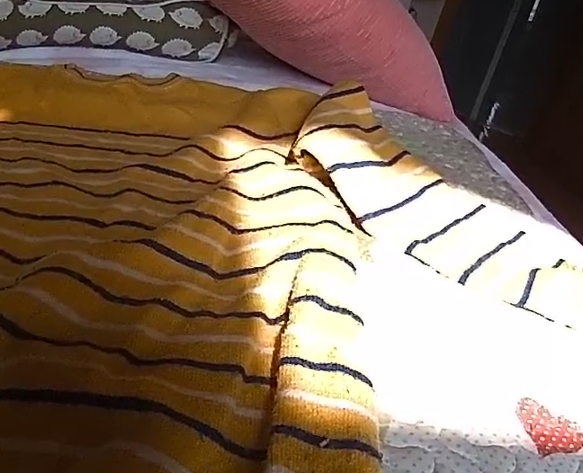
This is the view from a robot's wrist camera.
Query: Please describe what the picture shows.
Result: A mustard-yellow sweater with dark and pale stripes is spread out on a bed in patchy bright sunlight, with a pink pillow and a patterned pillow behind it.
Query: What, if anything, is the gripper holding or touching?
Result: No gripper is visible in the photo, and nothing is seen being held.
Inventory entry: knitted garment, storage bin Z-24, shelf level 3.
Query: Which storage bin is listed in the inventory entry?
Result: Bin Z-24
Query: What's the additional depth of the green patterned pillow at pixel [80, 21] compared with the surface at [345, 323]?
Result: Around 398 millimetres, I think.
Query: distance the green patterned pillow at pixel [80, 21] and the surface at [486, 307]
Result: Best guess: 618 millimetres.
